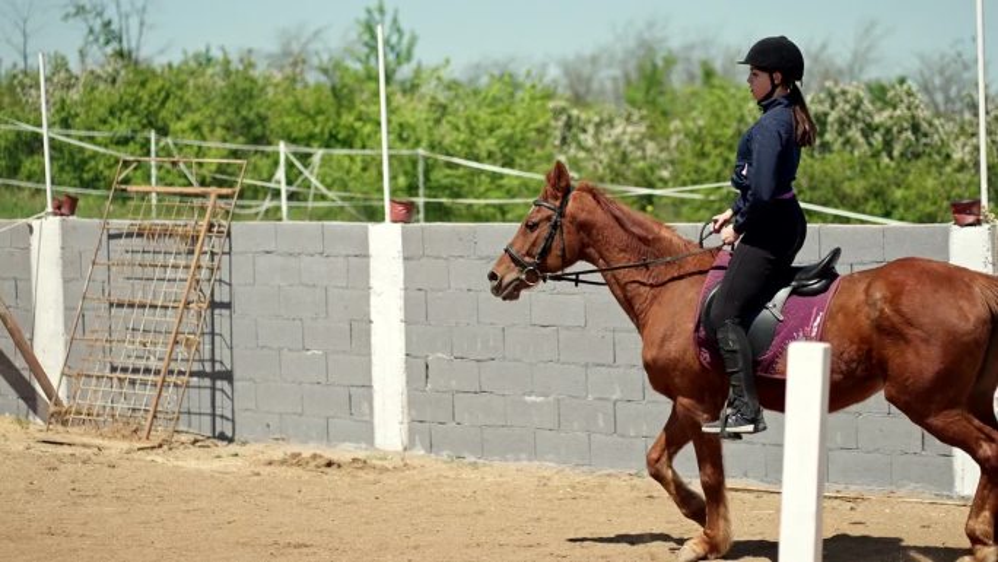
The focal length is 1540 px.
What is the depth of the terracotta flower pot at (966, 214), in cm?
921.1
